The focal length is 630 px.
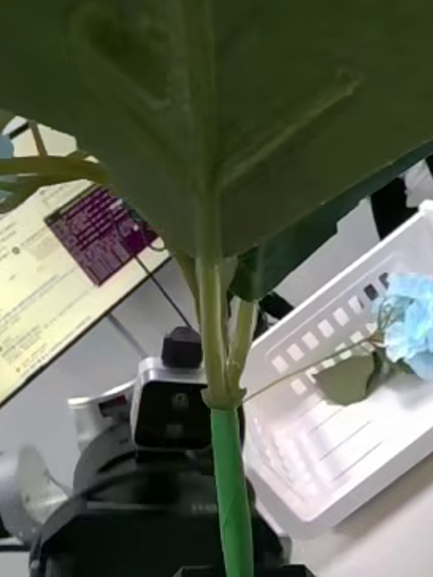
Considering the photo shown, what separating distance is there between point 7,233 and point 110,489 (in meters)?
1.741

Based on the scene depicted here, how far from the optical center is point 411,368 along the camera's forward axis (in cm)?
66.6

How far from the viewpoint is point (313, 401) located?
80.5cm

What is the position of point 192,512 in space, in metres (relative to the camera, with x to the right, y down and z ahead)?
(-0.011, 0.106, 0.297)

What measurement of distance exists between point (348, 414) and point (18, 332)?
1.408 m

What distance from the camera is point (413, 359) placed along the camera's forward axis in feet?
2.166

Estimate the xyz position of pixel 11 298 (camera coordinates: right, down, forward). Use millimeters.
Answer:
(-624, 31, 1920)

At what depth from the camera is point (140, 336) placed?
2386 mm

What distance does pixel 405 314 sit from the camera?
0.676 meters

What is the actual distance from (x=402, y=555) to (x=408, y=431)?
0.458ft

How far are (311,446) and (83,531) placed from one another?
481 mm

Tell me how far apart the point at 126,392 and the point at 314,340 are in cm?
42.2

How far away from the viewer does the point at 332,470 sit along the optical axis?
26.37 inches

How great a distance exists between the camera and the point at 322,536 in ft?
2.014

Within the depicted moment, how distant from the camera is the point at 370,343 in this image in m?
0.804

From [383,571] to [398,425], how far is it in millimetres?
165

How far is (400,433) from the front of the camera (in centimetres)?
64.3

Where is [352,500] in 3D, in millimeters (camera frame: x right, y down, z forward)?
(127, 197, 580)
